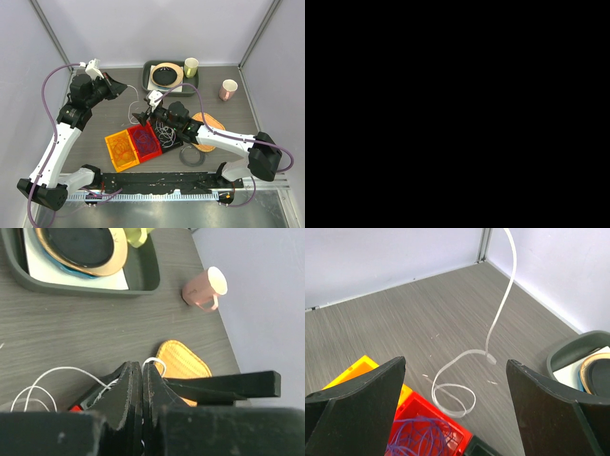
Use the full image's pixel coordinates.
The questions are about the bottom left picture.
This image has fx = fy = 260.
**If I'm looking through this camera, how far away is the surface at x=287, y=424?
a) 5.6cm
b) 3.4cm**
b

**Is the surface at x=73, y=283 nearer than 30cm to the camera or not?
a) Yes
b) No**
b

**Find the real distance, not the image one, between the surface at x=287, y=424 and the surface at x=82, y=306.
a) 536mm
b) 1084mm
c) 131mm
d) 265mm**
a

